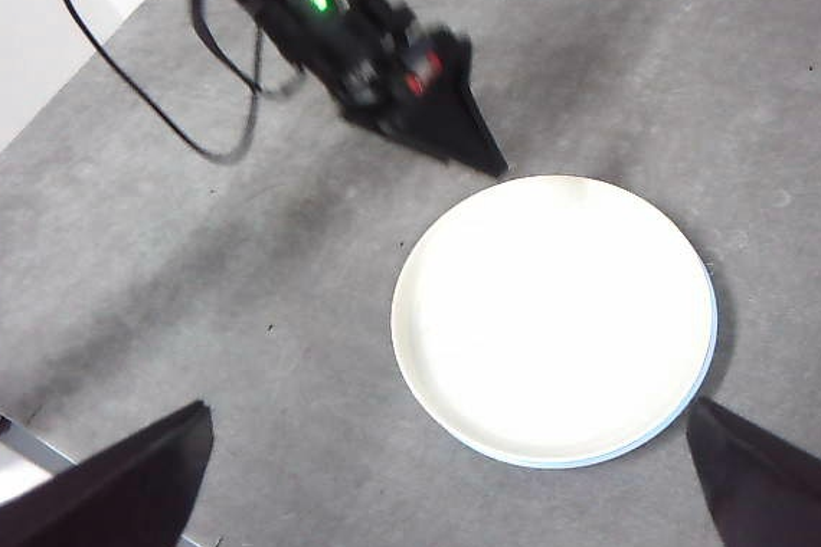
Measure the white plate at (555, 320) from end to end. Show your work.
True size ≈ 20.7 cm
Edges: (392, 321), (716, 321)
Apparent size = 716 − 392 = 324 px
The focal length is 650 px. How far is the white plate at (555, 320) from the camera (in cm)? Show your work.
Depth = focal length × true size / apparent size = 650 × 20.7 / 324 = 41.5 cm
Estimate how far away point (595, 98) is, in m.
0.537
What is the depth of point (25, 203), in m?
0.676
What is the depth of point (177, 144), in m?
0.658
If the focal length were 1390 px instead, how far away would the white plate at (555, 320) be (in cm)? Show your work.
Depth = focal length × true size / apparent size = 1390 × 20.7 / 324 = 88.8 cm
